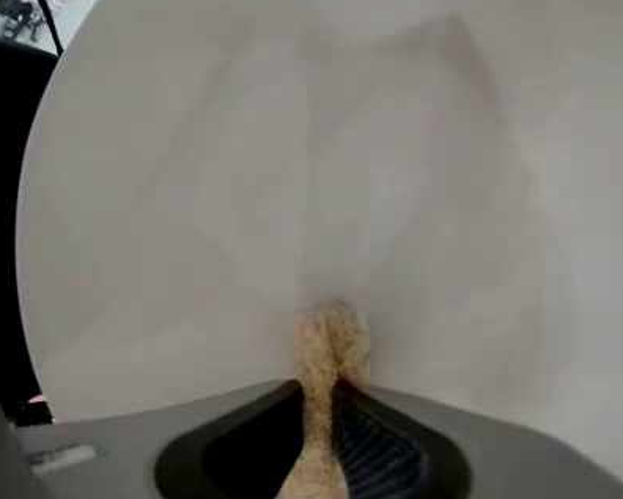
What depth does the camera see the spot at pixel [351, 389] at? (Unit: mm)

94 millimetres

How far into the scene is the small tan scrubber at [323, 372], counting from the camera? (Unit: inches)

4 inches

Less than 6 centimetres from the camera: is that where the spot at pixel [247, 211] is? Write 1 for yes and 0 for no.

0

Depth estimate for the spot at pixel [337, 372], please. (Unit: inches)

4 inches

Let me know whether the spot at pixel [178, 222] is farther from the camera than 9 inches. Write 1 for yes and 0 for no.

0

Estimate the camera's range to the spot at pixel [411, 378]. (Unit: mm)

87 millimetres

